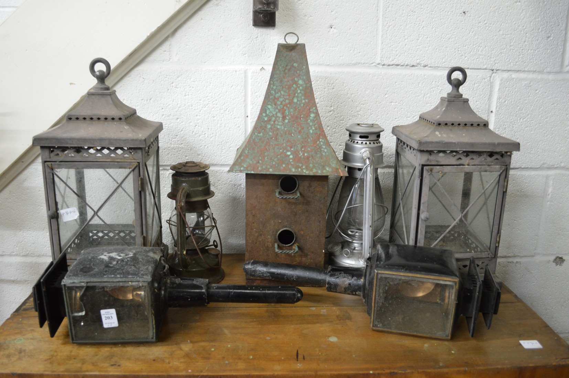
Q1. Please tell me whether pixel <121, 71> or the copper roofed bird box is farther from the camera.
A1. pixel <121, 71>

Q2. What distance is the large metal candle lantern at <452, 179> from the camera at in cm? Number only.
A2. 126

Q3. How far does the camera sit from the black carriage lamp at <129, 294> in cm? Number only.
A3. 110

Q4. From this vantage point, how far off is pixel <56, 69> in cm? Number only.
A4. 141

